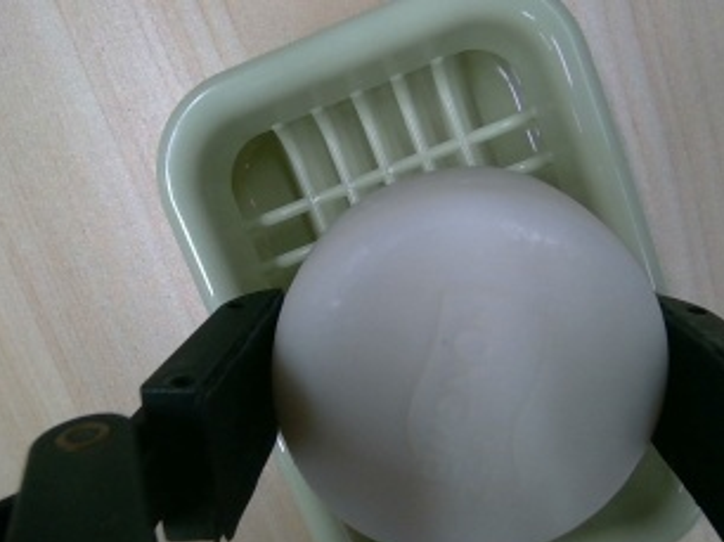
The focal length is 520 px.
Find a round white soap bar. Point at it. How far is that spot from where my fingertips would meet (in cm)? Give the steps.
Where the fingertips would meet: at (446, 313), depth ~ 11.2 cm
Round white soap bar: at (472, 351), depth ~ 7.1 cm
Ahead = object depth - fingertip depth = 7.1 - 11.2 = -4.1 cm
Right of the fingertips ~ 0.0 cm
Down from the fingertips ~ 0.3 cm
Total distance = sqrt(ahead**2 + right**2 + down**2) = sqrt((-4.1)**2 + 0.0**2 + 0.3**2) = 4.1 cm
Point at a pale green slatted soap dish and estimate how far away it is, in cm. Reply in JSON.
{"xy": [443, 84], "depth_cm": 11.3}
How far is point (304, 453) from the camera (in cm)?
7.9
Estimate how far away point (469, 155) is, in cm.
12.2
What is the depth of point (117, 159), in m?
0.13
